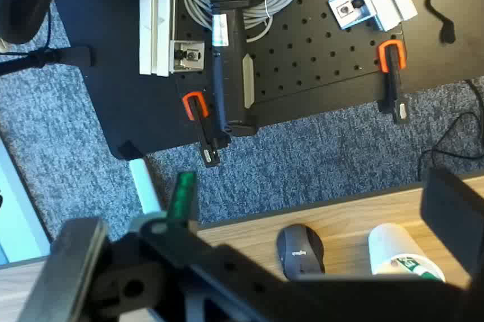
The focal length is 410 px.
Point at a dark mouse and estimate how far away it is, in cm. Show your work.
Location: (298, 240)
Endpoints: (278, 255), (322, 245)
Apparent size = √((322 − 278)² + (255 − 245)²) = 45 px
Actual size ≈ 6.8 cm
Depth = focal length × actual size / apparent size = 410 × 6.8 / 45 = 62.0 cm
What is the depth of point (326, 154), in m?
1.390
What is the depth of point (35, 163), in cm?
155.5
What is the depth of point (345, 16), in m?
0.516
